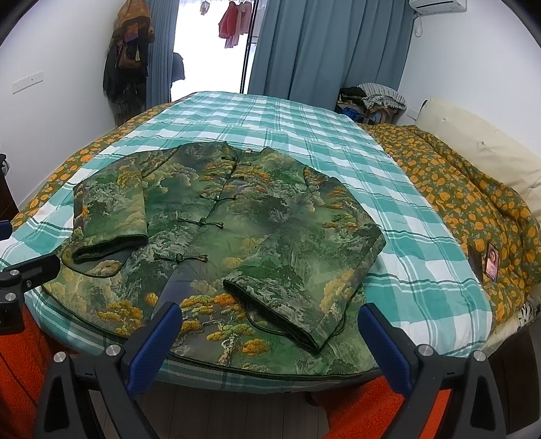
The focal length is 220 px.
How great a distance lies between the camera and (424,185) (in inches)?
30.90

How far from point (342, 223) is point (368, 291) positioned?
0.410 feet

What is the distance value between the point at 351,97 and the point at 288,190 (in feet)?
7.10

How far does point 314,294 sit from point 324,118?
4.525 ft

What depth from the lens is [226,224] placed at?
359 millimetres

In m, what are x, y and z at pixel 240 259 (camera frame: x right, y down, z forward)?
(-0.042, 0.055, 0.301)

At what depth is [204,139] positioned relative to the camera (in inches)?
28.11

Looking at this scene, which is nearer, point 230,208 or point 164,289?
point 164,289

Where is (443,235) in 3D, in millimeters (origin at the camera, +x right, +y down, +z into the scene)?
(533, 35, 517)

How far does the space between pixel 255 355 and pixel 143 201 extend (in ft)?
1.10

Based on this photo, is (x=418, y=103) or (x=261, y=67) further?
(x=261, y=67)

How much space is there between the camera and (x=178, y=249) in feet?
0.96

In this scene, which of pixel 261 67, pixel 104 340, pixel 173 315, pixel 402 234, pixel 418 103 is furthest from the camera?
pixel 261 67

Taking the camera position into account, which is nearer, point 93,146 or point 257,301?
point 257,301

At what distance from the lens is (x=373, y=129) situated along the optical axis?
1.42m

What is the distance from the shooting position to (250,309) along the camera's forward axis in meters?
0.24

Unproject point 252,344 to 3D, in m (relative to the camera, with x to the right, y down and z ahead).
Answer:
(-0.020, 0.136, 0.212)

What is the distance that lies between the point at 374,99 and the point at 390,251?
7.189 feet

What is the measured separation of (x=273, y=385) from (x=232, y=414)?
466 millimetres

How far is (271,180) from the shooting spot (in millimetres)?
513

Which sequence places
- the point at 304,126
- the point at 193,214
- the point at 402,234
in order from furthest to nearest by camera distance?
1. the point at 304,126
2. the point at 402,234
3. the point at 193,214

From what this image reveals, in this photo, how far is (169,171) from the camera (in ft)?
1.60

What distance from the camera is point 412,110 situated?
1735mm
